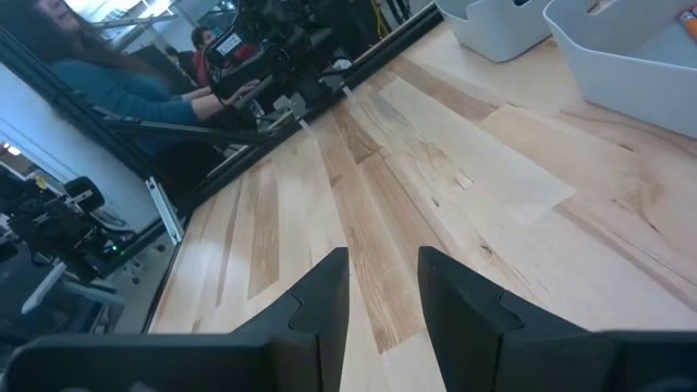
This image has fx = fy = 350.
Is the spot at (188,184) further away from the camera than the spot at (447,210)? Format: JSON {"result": true}
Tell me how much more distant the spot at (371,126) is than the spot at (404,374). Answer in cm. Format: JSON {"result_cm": 29.7}
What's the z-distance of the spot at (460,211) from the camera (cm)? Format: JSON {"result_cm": 29.2}
